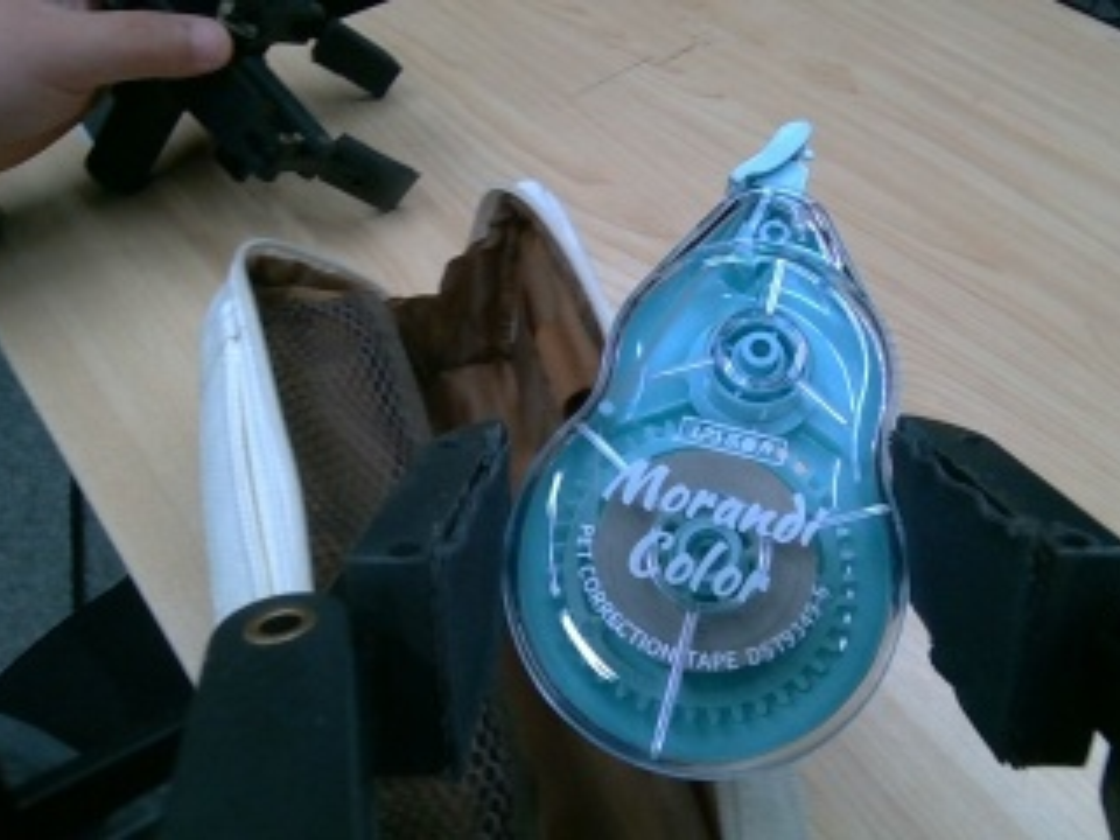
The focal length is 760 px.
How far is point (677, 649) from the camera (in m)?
0.088
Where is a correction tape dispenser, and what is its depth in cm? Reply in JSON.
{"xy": [708, 586], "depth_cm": 8.8}
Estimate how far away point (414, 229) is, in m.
0.356
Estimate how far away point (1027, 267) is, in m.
0.352
